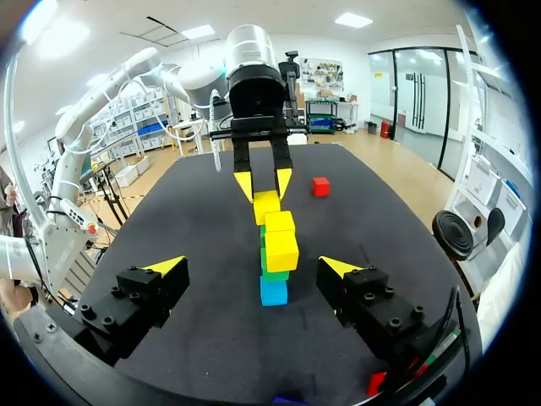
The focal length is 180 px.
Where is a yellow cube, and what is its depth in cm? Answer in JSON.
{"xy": [281, 243], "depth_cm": 16.5}
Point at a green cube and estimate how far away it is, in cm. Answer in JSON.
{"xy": [269, 277], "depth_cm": 18.7}
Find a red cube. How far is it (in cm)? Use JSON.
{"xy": [319, 183], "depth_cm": 36.7}
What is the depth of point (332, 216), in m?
0.319
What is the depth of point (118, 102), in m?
3.185
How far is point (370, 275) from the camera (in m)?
0.064
